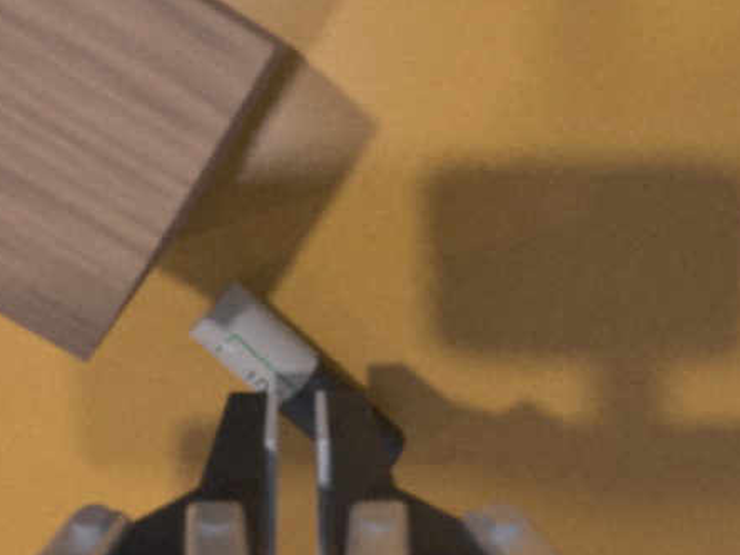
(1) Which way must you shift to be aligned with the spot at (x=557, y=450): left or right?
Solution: Right.
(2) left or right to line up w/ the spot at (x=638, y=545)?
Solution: Right.
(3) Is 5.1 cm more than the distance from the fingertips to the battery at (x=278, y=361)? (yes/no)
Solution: Yes.
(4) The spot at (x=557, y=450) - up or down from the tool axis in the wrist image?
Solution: Down.
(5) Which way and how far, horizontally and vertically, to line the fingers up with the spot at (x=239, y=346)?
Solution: Left by 1.1 cm and up by 0.9 cm.
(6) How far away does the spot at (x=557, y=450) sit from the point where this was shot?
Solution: 16.9 cm.
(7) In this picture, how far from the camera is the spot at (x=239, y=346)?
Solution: 15.1 cm.
